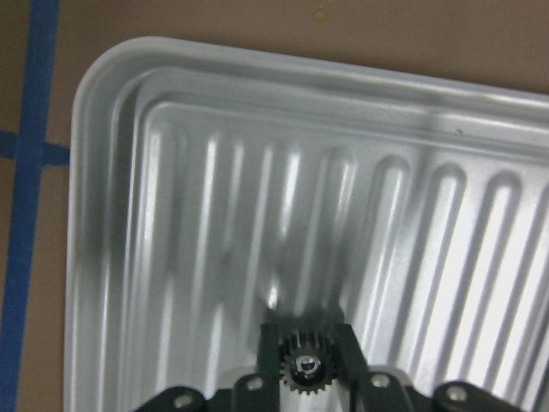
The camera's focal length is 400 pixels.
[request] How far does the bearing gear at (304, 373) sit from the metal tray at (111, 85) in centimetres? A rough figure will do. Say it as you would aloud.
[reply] twelve centimetres
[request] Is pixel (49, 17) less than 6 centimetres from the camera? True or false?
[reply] false
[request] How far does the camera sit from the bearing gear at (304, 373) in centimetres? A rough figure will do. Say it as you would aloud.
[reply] fourteen centimetres
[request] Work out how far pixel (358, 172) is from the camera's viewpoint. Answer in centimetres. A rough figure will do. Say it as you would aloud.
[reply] fourteen centimetres
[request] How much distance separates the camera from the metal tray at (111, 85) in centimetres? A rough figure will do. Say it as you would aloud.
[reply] thirteen centimetres
